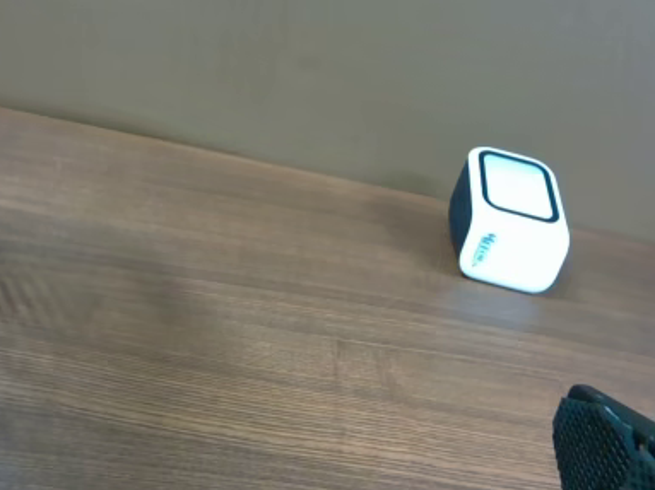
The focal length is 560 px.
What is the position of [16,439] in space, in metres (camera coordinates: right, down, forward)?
(-0.154, 0.097, 0.263)

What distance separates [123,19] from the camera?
0.54 meters

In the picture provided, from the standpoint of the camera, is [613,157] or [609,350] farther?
[613,157]

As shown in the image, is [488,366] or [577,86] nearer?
[488,366]

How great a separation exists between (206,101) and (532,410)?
0.43m

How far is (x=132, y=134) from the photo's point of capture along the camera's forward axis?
0.59 meters

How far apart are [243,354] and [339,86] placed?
13.27 inches

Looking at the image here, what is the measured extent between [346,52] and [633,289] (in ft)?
1.24

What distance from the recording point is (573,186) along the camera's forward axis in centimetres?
66.9

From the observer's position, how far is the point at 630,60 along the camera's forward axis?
0.59 m

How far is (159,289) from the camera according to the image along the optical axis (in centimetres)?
38.9

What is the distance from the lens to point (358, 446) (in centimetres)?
32.3

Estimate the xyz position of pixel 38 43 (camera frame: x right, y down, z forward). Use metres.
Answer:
(-0.301, -0.210, 0.542)

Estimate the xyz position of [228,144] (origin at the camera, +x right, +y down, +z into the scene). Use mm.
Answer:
(-112, -114, 615)

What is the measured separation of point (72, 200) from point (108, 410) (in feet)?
0.75

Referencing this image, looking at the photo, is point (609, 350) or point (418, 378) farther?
point (609, 350)

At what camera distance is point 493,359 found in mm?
427

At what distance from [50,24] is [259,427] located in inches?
18.28

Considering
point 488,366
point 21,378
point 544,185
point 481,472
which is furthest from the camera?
point 544,185

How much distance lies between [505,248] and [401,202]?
150mm

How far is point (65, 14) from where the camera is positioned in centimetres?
52.9

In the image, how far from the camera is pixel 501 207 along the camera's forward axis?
19.93 inches

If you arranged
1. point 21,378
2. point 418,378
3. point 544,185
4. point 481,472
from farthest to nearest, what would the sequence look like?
point 544,185, point 418,378, point 481,472, point 21,378
